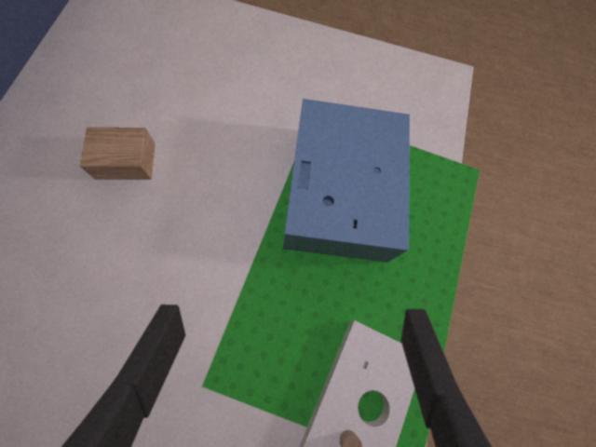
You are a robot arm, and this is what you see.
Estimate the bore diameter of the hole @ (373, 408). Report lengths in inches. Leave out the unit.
1.5
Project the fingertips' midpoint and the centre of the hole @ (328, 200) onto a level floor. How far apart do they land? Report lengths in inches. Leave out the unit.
6.2
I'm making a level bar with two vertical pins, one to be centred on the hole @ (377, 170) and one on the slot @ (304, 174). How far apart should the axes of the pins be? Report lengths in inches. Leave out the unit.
3.7
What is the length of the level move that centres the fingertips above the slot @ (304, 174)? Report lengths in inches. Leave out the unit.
7.2
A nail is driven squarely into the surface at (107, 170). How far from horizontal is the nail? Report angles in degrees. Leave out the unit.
1
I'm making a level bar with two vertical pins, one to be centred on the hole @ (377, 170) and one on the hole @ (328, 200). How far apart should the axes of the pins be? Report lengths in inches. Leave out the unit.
3.0
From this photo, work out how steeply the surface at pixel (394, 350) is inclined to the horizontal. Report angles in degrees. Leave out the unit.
0
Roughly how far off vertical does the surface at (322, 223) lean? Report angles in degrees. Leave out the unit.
90
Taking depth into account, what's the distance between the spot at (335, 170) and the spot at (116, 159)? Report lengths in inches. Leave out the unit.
11.3
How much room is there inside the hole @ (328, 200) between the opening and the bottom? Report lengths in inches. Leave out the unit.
0.5
